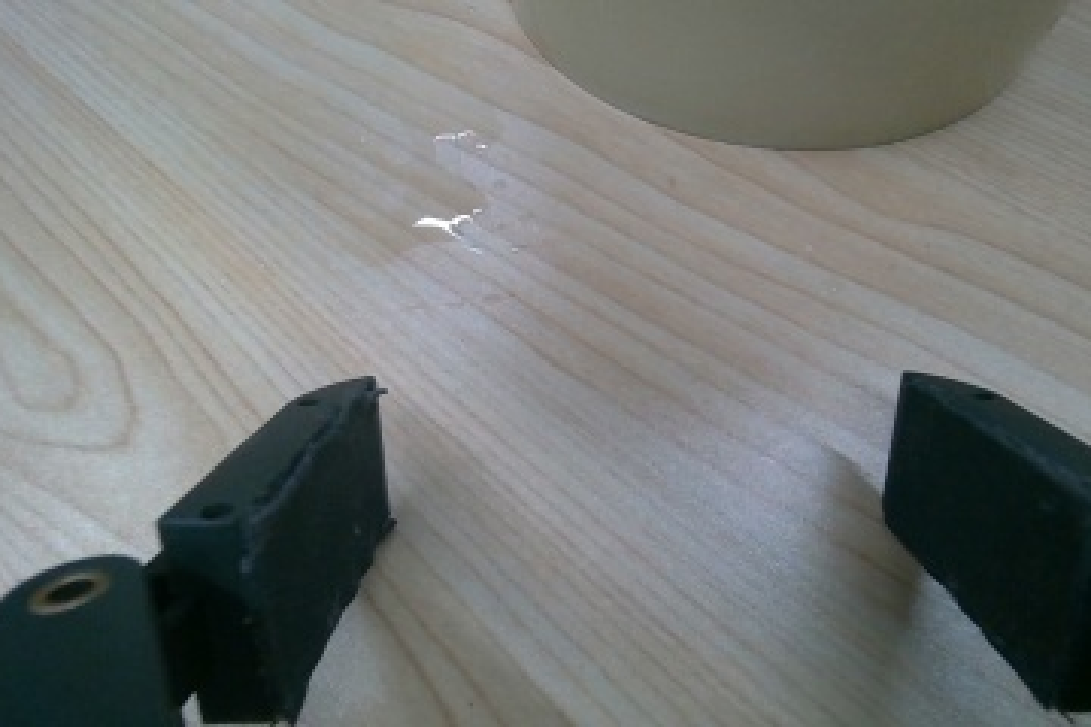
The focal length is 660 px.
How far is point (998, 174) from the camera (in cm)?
13.8
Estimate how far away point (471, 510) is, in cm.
10.2
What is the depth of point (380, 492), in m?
0.099
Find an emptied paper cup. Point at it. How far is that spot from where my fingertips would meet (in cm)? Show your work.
Where the fingertips would meet: at (632, 401), depth ~ 11.2 cm
Emptied paper cup: at (783, 74), depth ~ 12.5 cm
Forward = object depth - fingertip depth = 12.5 - 11.2 = 1.3 cm
Right of the fingertips ~ 3.0 cm
Down from the fingertips ~ -6.2 cm
Straight-line distance = sqrt(forward**2 + right**2 + down**2) = sqrt(1.3**2 + 3.0**2 + (-6.2)**2) = 7.0 cm
